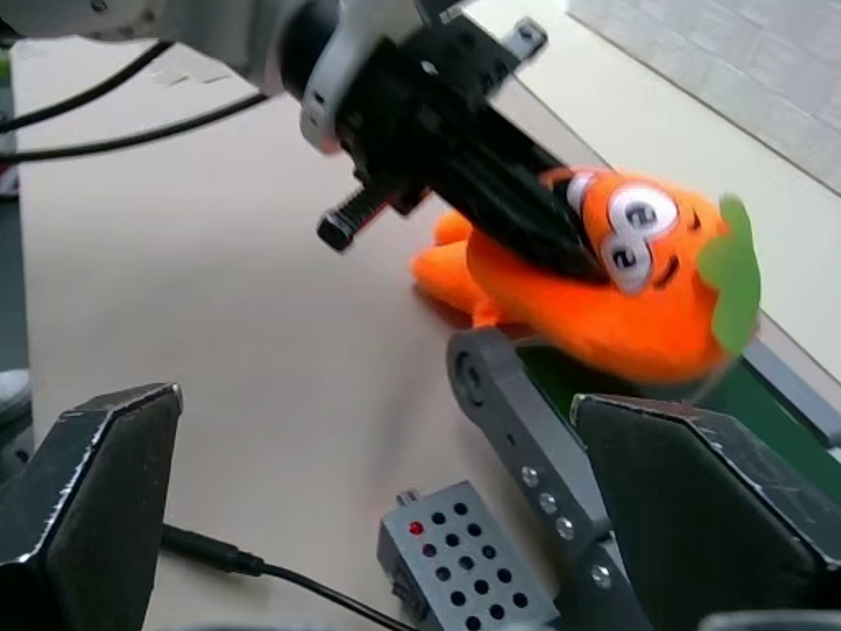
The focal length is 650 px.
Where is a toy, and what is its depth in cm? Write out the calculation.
Position in the image: (674, 308)
Edges: (570, 353), (614, 171)
Apparent size = √((614 - 570)² + (353 - 171)²) = 187 px
Actual size ≈ 6.1 cm
Distance = focal length × actual size / apparent size = 650 × 6.1 / 187 = 21.2 cm
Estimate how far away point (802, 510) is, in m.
0.062
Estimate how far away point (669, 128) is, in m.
0.485
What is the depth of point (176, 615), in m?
0.236
